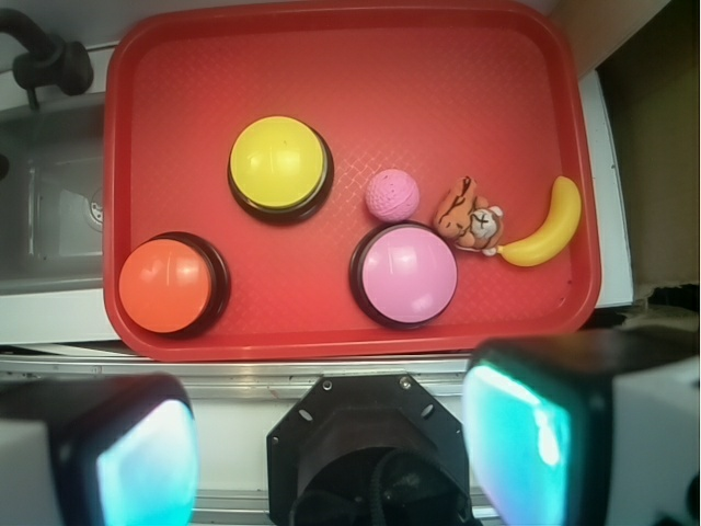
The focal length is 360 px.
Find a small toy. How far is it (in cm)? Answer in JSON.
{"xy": [469, 218], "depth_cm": 27.4}
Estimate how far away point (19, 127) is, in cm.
33.6
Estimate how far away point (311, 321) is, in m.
0.297
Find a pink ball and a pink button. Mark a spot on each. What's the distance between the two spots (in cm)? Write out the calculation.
Pink ball: pixel (392, 195), depth ≈ 26.7 cm
Pink button: pixel (405, 272), depth ≈ 26.7 cm
Gap across the image ≈ 5.8 cm
Depth gap = 26.7 - 26.7 = 0.0 cm
Total distance = √(gap across the image² + depth gap²) = √(5.8² + 0.0²) = 5.8 cm
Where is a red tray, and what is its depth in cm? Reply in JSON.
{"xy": [329, 329], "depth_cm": 29.6}
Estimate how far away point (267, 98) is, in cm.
30.7
